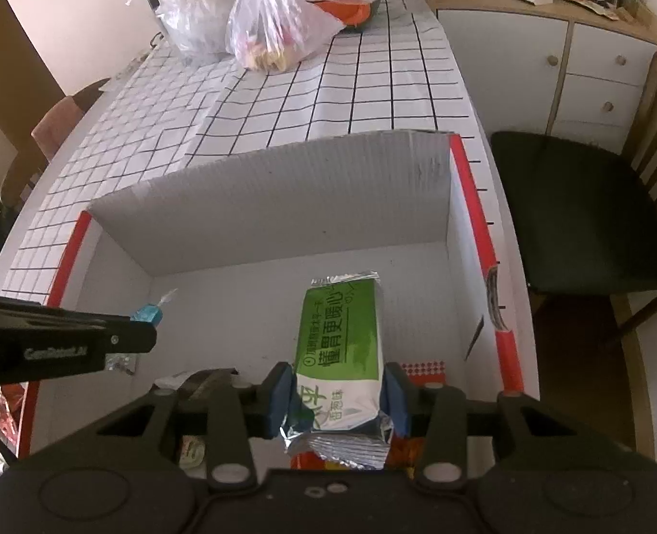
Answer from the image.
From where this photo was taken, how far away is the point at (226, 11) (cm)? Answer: roughly 49.6 centimeters
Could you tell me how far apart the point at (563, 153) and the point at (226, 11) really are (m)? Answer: roughly 0.775 meters
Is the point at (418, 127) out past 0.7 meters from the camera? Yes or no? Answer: no
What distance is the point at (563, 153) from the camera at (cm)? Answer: roughly 68.4 centimeters
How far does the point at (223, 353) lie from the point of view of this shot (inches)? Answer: roughly 10.4 inches
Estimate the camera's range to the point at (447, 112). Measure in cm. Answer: roughly 35.8 centimeters
